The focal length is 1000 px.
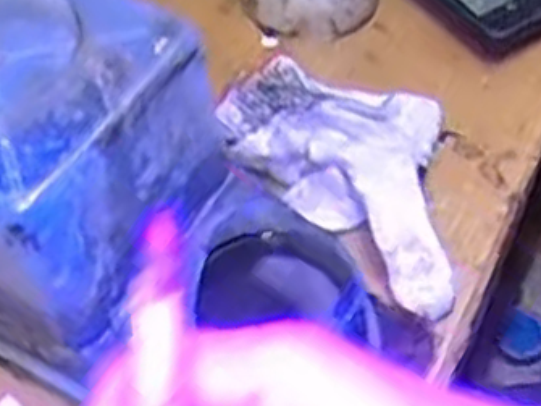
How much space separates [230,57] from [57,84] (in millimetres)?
183

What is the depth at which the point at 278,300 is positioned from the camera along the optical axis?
0.387 meters

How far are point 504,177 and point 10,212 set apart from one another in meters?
0.233

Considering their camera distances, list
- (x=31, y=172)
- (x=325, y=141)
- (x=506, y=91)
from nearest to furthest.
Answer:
(x=31, y=172), (x=325, y=141), (x=506, y=91)

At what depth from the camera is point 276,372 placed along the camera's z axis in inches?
9.33

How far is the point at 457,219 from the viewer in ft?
1.416

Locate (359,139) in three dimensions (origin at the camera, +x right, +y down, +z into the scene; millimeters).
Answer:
(39, -27, 434)

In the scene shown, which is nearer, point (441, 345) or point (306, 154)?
point (441, 345)

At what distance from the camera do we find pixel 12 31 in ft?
1.163

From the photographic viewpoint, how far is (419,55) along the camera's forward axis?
1.652 feet

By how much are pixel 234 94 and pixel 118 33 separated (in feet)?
0.362

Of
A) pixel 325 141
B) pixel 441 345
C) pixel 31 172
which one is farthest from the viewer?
pixel 325 141

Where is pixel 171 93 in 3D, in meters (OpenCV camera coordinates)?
(-0.033, -0.037, 0.348)

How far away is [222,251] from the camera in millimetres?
390

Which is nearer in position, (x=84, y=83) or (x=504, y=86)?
(x=84, y=83)

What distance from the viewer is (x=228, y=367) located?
0.238 metres

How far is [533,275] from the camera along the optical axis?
3.224 ft

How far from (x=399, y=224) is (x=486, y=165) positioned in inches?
2.63

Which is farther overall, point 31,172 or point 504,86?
point 504,86

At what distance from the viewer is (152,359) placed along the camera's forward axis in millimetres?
224

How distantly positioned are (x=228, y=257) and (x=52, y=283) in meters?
0.081

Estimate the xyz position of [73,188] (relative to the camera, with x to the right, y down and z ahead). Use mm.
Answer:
(-60, -4, 318)

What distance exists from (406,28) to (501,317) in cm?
49.7
